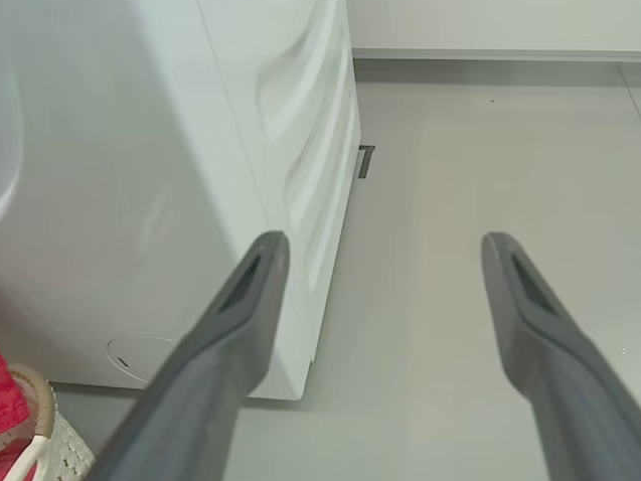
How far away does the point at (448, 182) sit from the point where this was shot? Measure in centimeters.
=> Approx. 71.7 centimetres.
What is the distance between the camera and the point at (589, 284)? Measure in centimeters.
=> Approx. 55.0 centimetres.
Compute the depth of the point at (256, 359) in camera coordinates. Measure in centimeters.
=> Approx. 8.7 centimetres.
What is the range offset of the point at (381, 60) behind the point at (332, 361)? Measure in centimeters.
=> Approx. 49.6 centimetres.
